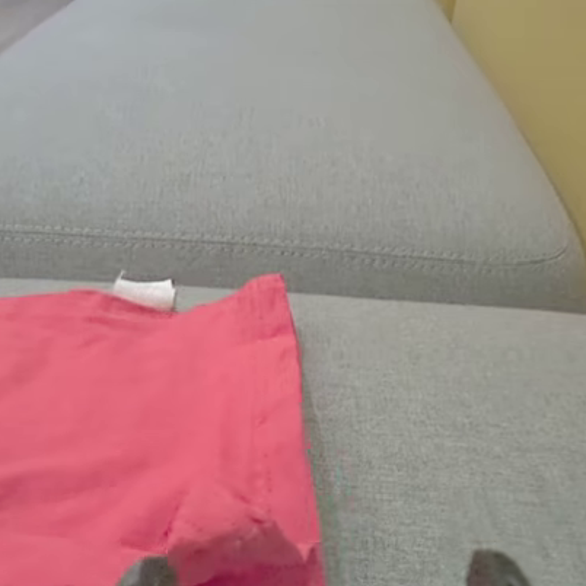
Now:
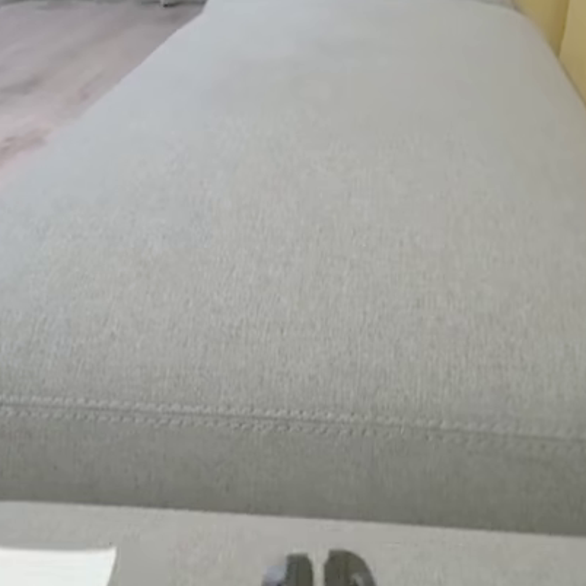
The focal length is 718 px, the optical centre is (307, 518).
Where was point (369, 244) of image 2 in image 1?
[292, 123]
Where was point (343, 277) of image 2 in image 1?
[271, 143]
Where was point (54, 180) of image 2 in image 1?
[12, 74]
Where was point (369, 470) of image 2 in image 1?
[297, 283]
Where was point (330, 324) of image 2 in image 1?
[263, 174]
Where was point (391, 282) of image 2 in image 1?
[311, 148]
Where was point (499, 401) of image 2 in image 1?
[397, 231]
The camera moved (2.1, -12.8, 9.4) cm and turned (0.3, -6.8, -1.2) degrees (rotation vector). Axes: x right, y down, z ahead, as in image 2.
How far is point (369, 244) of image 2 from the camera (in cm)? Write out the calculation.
Same point in image 1: (292, 123)
Lens distortion: small
Without the rotation = (292, 123) rotated by (-0.3, 6.8, 1.2) degrees = (386, 126)
Shift in y = 126 − 244 = -118 px
Pixels from centre = 126 − 518 = -392 px
Depth = (focal length × move down − pixels from centre × move ahead) / shift = (718 × (-12.8) − (-392) × 9.4) / (-118) = (-9190.4 − (-3684.8)) / (-118) = -5505.6 / (-118) = 46.7 cm
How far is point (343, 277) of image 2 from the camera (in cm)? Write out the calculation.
Same point in image 1: (271, 143)
Lens distortion: small
Without the rotation = (271, 143) rotated by (-0.3, 6.8, 1.2) degrees = (364, 147)
Shift in y = 147 − 277 = -130 px
Pixels from centre = 147 − 518 = -371 px
Depth = (focal length × move down − pixels from centre × move ahead) / shift = (718 × (-12.8) − (-371) × 9.4) / (-130) = (-9190.4 − (-3487.4)) / (-130) = -5703 / (-130) = 43.9 cm
